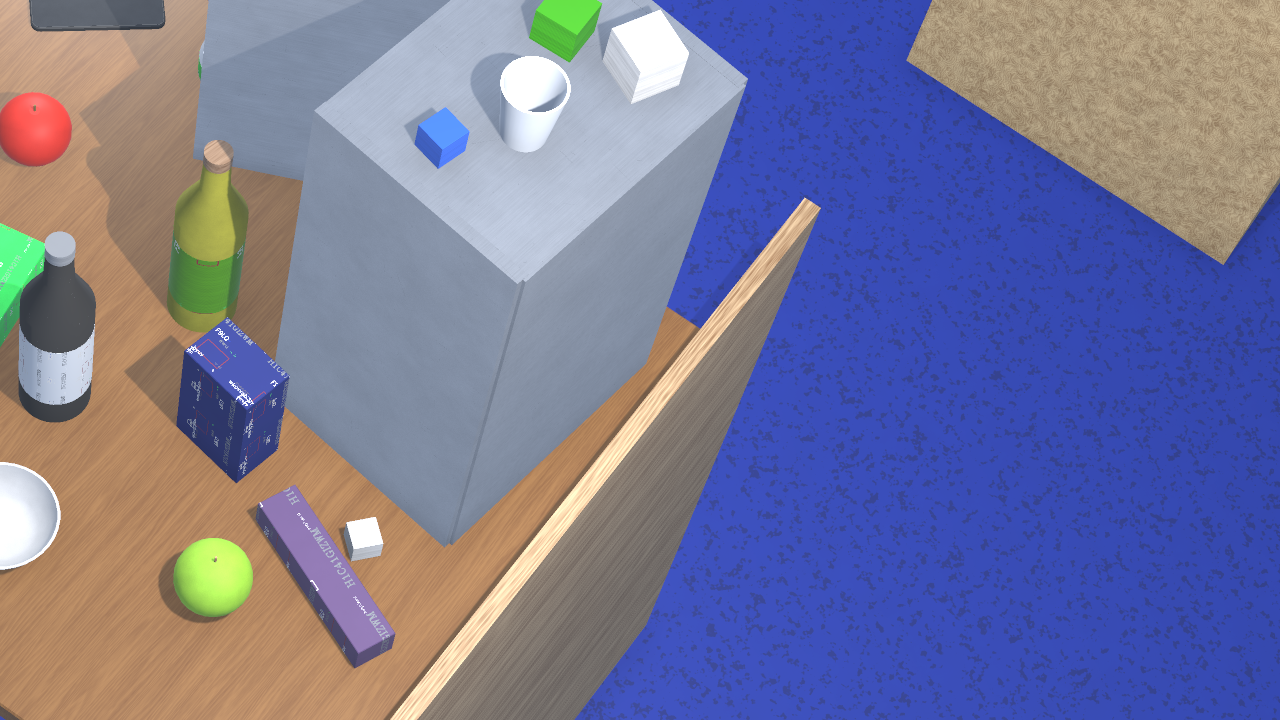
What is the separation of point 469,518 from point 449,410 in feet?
0.755

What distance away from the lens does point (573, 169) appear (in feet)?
9.898

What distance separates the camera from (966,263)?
15.024 ft

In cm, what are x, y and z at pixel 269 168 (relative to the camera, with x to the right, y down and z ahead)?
(-41.3, -21.3, 359.2)

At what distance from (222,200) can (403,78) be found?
35.3 cm

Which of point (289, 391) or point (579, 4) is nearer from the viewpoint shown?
point (579, 4)

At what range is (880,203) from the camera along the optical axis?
181.27 inches

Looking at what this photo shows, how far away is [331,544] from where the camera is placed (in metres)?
3.351

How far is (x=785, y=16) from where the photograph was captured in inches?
186.54

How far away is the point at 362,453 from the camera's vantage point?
11.174 feet

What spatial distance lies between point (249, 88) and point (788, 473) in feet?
3.868

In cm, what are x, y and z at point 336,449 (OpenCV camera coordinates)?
(-32.4, 9.6, 344.4)

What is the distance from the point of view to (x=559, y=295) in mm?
3075

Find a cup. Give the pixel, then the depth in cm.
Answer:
(531, 101), 302.2 cm

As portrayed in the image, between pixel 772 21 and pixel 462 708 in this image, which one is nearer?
pixel 462 708

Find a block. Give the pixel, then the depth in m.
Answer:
(645,56), 3.028 m

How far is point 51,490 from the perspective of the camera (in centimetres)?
333.1

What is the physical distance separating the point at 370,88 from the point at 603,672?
1.278 meters

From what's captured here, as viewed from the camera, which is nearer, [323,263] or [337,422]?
[323,263]
